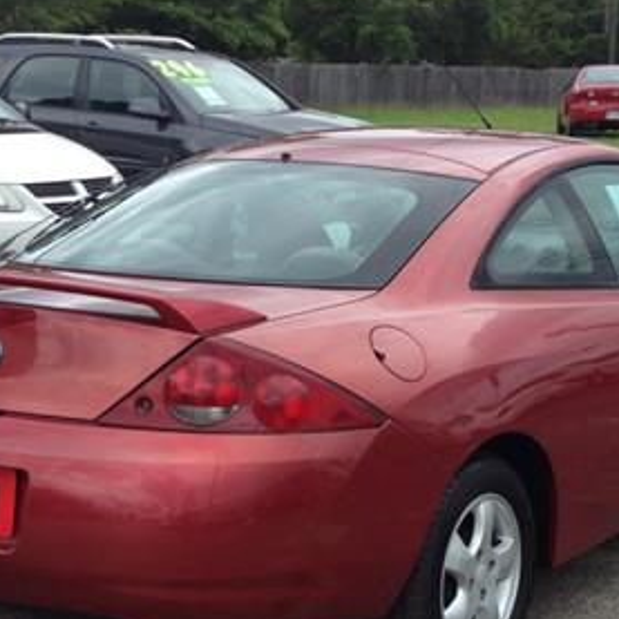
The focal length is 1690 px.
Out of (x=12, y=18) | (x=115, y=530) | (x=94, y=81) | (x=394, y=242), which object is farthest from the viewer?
(x=12, y=18)

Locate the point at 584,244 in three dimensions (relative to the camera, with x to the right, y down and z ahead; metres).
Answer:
(0.82, -0.19, 5.09)

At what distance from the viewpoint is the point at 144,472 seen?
387 centimetres

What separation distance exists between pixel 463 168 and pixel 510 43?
200ft

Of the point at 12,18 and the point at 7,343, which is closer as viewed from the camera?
the point at 7,343

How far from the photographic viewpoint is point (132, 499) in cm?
387

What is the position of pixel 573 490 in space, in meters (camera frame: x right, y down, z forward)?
(0.74, 0.51, 4.73)

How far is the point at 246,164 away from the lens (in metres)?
5.28

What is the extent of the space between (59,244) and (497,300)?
1.35 meters

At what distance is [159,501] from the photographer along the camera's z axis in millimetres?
3850

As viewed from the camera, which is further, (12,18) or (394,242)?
(12,18)

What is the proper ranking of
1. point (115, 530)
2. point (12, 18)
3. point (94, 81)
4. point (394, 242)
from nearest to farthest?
point (115, 530)
point (394, 242)
point (94, 81)
point (12, 18)

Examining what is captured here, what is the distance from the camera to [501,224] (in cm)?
476

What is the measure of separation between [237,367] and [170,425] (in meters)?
0.21

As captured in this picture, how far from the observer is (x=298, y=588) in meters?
3.96

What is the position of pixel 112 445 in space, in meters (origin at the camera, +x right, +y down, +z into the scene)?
(-0.46, 0.32, 3.92)

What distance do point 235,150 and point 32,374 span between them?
163cm

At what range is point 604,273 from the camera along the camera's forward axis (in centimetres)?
509

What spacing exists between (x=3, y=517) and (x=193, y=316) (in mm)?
662

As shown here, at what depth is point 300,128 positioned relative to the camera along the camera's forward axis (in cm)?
1340

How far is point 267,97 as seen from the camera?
14.8m

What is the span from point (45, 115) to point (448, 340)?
1069 centimetres

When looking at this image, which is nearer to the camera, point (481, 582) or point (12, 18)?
point (481, 582)
